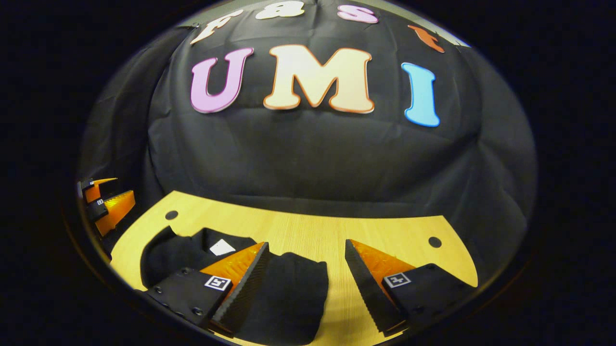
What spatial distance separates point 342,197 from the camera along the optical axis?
0.555 m

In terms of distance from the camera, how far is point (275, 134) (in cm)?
47.4

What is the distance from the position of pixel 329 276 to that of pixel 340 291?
44mm

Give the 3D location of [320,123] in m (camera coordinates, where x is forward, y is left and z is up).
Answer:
(0.447, -0.051, 0.223)

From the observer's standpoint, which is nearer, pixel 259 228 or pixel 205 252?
pixel 205 252

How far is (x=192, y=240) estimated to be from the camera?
285mm

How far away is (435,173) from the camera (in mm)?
481

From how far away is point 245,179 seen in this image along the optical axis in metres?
0.550

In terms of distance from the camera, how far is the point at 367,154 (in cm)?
47.6

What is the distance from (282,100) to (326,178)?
1.053 ft

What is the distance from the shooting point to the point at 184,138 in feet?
1.623

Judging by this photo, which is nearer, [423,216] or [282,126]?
[282,126]

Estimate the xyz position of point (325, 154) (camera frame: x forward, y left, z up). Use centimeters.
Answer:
(49.0, -6.6, 12.1)

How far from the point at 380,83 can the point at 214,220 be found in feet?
2.250

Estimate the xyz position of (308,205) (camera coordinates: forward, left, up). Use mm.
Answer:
(573, -15, -73)

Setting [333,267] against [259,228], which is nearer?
[333,267]

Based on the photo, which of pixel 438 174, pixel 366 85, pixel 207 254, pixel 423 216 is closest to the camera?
pixel 207 254

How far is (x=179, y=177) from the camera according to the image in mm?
579

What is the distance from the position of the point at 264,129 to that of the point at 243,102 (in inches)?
5.38

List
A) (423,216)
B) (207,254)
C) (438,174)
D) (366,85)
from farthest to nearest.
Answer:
(423,216) > (438,174) > (366,85) > (207,254)

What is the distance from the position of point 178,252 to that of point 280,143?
1.498 feet

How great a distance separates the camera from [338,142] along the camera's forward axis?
470mm

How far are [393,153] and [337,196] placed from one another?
26.6cm
